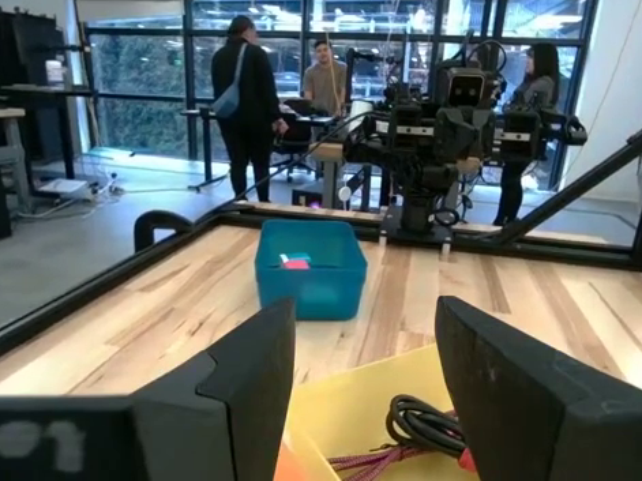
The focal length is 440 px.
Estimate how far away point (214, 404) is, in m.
0.06
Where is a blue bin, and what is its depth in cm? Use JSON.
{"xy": [325, 288], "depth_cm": 49.5}
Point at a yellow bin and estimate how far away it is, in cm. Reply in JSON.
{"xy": [337, 412], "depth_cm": 30.3}
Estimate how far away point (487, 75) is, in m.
0.58
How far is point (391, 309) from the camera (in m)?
0.54
